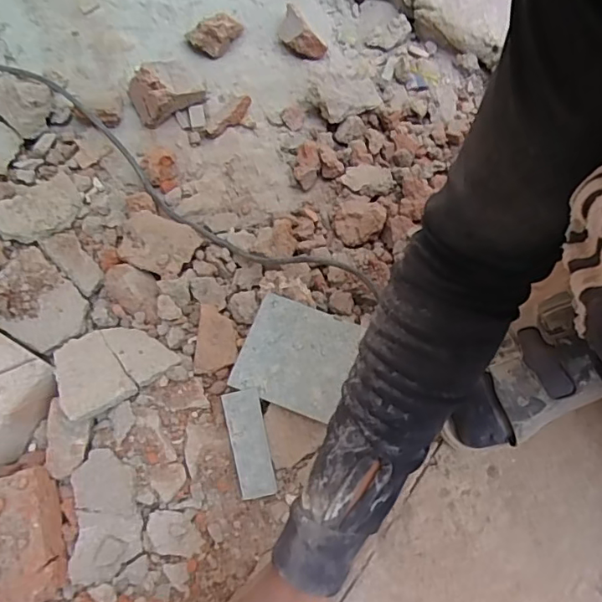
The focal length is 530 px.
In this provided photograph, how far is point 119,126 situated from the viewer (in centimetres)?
64.8

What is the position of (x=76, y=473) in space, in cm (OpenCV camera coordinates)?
(-20.2, 15.8, 48.8)

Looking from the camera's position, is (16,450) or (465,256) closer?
(465,256)

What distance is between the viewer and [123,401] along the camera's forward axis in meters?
0.504

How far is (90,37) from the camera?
70.0cm

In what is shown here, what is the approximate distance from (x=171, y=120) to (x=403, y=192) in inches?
11.52

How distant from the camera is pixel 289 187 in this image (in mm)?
631

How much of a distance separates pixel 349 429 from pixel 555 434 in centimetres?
25.8

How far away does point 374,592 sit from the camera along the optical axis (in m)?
0.418

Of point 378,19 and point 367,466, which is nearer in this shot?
point 367,466

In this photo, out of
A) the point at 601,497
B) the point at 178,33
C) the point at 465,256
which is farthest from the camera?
the point at 178,33

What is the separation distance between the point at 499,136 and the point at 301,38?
515 mm

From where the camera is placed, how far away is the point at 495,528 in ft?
1.438

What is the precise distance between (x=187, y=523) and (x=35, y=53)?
1.958 feet

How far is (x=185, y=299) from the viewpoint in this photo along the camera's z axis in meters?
0.561

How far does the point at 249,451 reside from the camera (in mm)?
495

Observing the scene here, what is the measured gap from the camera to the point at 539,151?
0.718 ft

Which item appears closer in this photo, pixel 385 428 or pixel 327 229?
pixel 385 428

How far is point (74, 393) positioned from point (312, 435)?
0.221m

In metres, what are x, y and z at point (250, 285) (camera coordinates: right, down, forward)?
(-0.052, -0.016, 0.567)

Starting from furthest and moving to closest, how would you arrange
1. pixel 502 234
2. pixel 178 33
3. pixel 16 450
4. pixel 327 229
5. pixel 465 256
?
pixel 178 33
pixel 327 229
pixel 16 450
pixel 465 256
pixel 502 234

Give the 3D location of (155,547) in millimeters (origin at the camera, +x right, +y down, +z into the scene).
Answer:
(-131, 226, 482)

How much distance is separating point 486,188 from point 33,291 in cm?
48.5
